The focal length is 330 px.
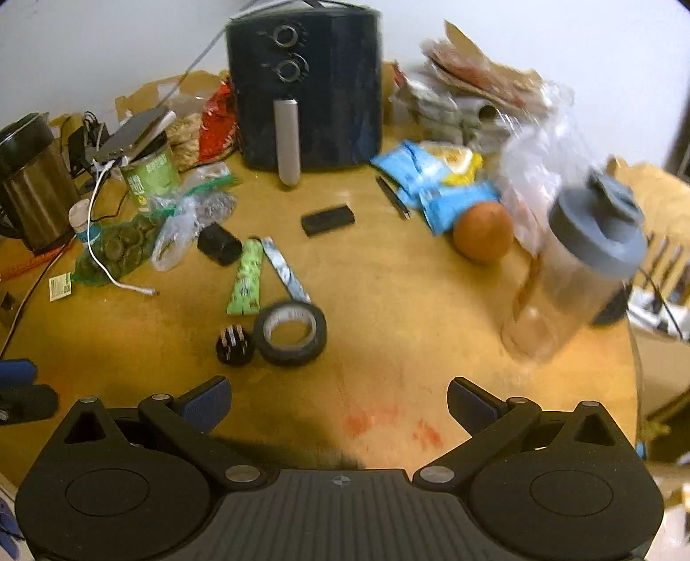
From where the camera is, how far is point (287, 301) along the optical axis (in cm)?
34.4

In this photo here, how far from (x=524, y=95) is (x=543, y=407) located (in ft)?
1.424

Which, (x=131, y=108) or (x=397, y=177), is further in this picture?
(x=131, y=108)

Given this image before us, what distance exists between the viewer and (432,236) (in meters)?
0.438

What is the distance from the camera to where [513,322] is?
0.304 metres

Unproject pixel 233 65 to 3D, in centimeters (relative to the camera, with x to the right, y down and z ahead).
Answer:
(-17.3, -34.2, 42.6)

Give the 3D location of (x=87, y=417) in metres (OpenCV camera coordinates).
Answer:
(-0.067, 0.034, 0.062)

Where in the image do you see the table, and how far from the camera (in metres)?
(433,310), 0.356 metres

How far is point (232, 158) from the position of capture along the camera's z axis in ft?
2.009

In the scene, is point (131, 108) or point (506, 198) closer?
point (506, 198)

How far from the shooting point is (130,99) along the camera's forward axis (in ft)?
2.372

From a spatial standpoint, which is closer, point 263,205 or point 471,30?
point 263,205

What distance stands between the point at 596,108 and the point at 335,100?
0.741m

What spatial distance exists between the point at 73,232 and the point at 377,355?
1.932 feet

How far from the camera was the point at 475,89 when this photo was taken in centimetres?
39.8

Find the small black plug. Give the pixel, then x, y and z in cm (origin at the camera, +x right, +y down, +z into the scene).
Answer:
[234,344], at (-10.6, 6.1, 30.7)

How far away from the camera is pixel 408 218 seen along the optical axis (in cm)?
46.4

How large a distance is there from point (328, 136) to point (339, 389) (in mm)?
385

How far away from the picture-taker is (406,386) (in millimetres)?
297
